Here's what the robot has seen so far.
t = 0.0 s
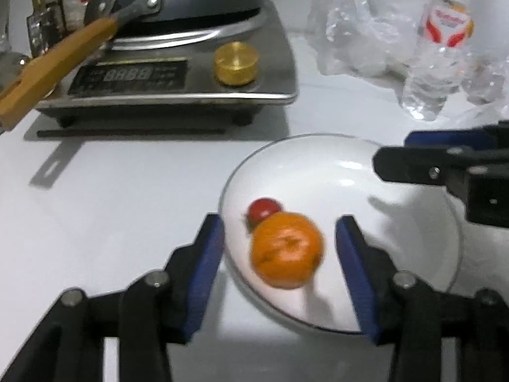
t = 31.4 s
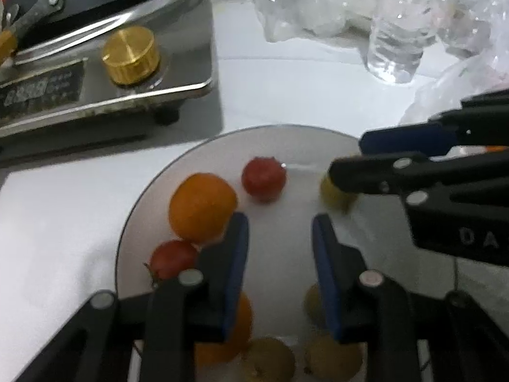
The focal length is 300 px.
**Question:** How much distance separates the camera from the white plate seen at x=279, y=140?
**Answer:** about 19.8 centimetres

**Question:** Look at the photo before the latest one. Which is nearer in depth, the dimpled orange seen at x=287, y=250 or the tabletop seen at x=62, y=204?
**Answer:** the dimpled orange

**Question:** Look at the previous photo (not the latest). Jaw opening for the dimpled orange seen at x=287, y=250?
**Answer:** about 4.4 centimetres

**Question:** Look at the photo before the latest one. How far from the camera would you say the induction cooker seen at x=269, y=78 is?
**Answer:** about 26.8 centimetres

